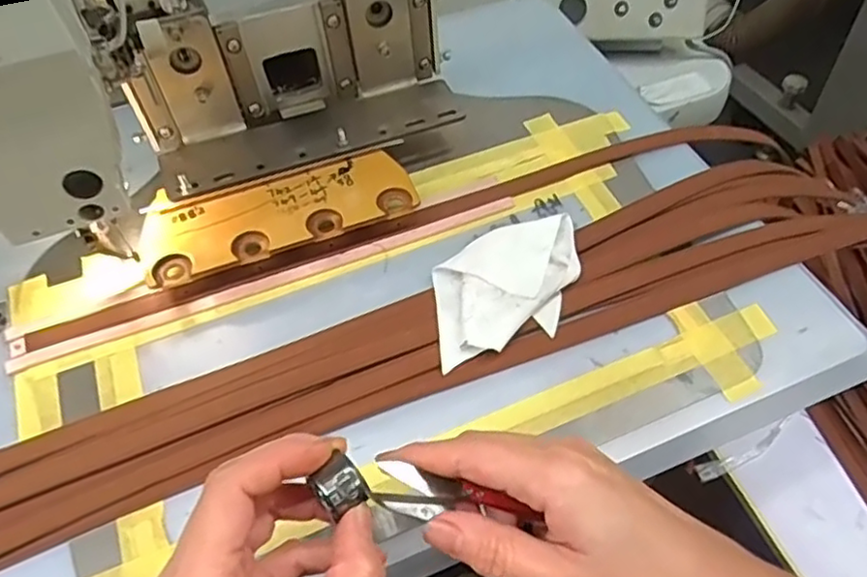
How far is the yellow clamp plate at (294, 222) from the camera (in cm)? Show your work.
Endpoints: (138, 255), (408, 172)
Real size ≈ 19.2 cm
Apparent size = sqrt((408 - 138)^2 + (255 - 172)^2) = 282 px
Focal length ≈ 670 px
Depth = focal length * real size / apparent size = 670 * 19.2 / 282 = 45.6 cm
